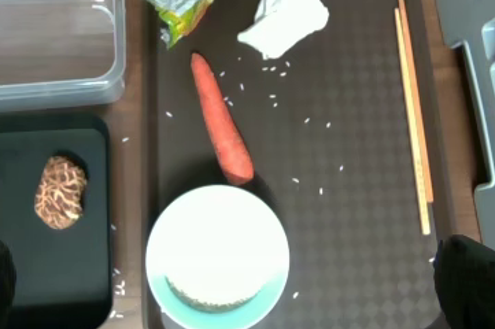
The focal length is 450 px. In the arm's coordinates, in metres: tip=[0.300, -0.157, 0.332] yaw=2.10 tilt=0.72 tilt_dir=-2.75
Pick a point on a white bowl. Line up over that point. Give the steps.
White bowl: at (215, 240)
Where the gripper would land: (181, 231)
Gap right in the picture ≈ 0.031 m
Gap up in the picture ≈ -0.008 m
Picture right, in the arm's axes = (cos(yaw), sin(yaw)) = (cos(2.10), sin(2.10)) = (-0.505, 0.863)
Picture up, in the arm's axes = (-sin(yaw), cos(yaw)) = (-0.863, -0.505)
Move = gap right · picture right + gap up · picture up = 0.031 · (-0.505, 0.863) + (-0.008) · (-0.863, -0.505) = (-0.009, 0.031) m
New position = tip + move = (0.300, -0.157) + (-0.009, 0.031) = (0.291, -0.126) m
Distance to move = √((-0.009)² + 0.031²) = 0.032 m
Lined up before the move (within 0.02 m)? 0.032 ≥ 0.02, so no
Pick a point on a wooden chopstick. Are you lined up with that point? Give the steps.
Wooden chopstick: at (416, 103)
Where the gripper would land: (181, 231)
Gap right in the picture ≈ 0.242 m
Gap up in the picture ≈ 0.131 m
Picture right, in the arm's axes = (cos(yaw), sin(yaw)) = (cos(2.10), sin(2.10)) = (-0.505, 0.863)
Picture up, in the arm's axes = (-sin(yaw), cos(yaw)) = (-0.863, -0.505)
Move = gap right · picture right + gap up · picture up = 0.242 · (-0.505, 0.863) + 0.131 · (-0.863, -0.505) = (-0.235, 0.143) m
New position = tip + move = (0.300, -0.157) + (-0.235, 0.143) = (0.065, -0.014) m
Distance to move = √((-0.235)² + 0.143²) = 0.275 m
Lined up (within 0.02 m)? 0.275 ≥ 0.02, so no
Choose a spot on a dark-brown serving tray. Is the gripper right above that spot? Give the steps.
Dark-brown serving tray: at (346, 254)
Where the gripper would land: (181, 231)
Gap right in the picture ≈ 0.158 m
Gap up in the picture ≈ -0.021 m
Picture right, in the arm's axes = (cos(yaw), sin(yaw)) = (cos(2.10), sin(2.10)) = (-0.505, 0.863)
Picture up, in the arm's axes = (-sin(yaw), cos(yaw)) = (-0.863, -0.505)
Move = gap right · picture right + gap up · picture up = 0.158 · (-0.505, 0.863) + (-0.021) · (-0.863, -0.505) = (-0.062, 0.147) m
New position = tip + move = (0.300, -0.157) + (-0.062, 0.147) = (0.238, -0.010) m
Distance to move = √((-0.062)² + 0.147²) = 0.160 m
Lined up (within 0.02 m)? 0.160 ≥ 0.02, so no
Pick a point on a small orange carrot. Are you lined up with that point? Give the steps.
Small orange carrot: at (222, 117)
Where the gripper would land: (181, 231)
Gap right in the picture ≈ 0.036 m
Gap up in the picture ≈ 0.105 m
Picture right, in the arm's axes = (cos(yaw), sin(yaw)) = (cos(2.10), sin(2.10)) = (-0.505, 0.863)
Picture up, in the arm's axes = (-sin(yaw), cos(yaw)) = (-0.863, -0.505)
Move = gap right · picture right + gap up · picture up = 0.036 · (-0.505, 0.863) + 0.105 · (-0.863, -0.505) = (-0.109, -0.022) m
New position = tip + move = (0.300, -0.157) + (-0.109, -0.022) = (0.191, -0.179) m
Distance to move = √((-0.109)² + (-0.022)²) = 0.111 m
Lined up (within 0.02 m)? 0.111 ≥ 0.02, so no
